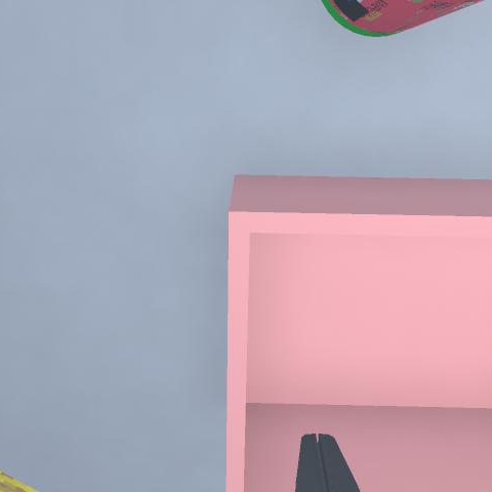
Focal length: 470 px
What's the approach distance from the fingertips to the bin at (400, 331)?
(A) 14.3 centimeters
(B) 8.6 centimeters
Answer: (A) 14.3 centimeters
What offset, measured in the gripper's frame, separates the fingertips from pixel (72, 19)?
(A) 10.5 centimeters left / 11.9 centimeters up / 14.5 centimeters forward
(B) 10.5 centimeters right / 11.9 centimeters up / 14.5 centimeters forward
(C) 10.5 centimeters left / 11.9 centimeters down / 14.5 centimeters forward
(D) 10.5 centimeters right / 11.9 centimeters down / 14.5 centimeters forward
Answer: (A) 10.5 centimeters left / 11.9 centimeters up / 14.5 centimeters forward
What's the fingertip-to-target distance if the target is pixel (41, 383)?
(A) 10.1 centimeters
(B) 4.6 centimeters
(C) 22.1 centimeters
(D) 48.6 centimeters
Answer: (C) 22.1 centimeters
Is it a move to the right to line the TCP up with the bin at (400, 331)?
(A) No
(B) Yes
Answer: (B) Yes
